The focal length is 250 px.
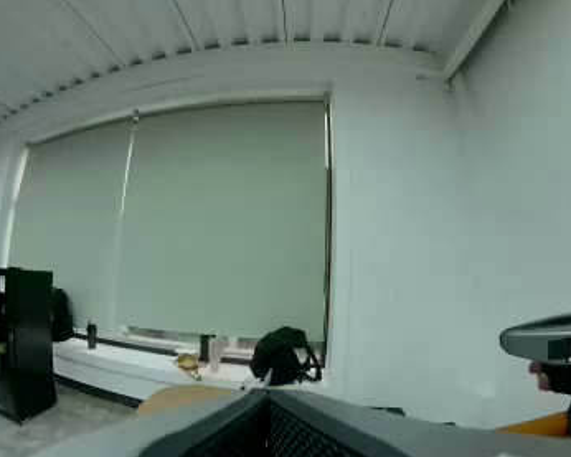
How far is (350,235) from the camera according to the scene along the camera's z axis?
1.59 m

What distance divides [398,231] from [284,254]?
797mm

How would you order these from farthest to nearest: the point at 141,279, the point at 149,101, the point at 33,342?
1. the point at 149,101
2. the point at 141,279
3. the point at 33,342

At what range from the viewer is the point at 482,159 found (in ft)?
5.11

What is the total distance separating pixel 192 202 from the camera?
6.281 ft

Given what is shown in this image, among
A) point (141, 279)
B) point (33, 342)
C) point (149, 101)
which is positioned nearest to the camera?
point (33, 342)

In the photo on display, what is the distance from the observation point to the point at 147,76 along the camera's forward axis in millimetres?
1899

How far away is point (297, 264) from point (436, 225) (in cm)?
99.8

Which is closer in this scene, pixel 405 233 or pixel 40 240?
pixel 405 233

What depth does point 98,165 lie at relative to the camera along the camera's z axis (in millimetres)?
2038

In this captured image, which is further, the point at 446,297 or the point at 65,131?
the point at 65,131

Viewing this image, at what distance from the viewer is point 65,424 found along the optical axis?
0.96m

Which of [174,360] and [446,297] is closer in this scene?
[446,297]

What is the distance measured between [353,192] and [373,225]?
25.2 centimetres

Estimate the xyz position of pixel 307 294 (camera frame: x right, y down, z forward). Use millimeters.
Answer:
(165, 471, 1748)

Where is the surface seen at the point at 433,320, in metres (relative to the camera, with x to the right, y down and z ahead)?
(0.979, 0.571, 1.450)

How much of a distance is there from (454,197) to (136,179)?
8.265ft

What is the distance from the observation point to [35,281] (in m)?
1.18

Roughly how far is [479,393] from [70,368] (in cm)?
316.0

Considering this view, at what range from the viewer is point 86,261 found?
72.71 inches

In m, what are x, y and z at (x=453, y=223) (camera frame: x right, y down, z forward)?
(1.152, -0.064, 1.589)

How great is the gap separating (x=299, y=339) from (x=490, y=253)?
4.601ft

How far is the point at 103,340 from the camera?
5.833 feet
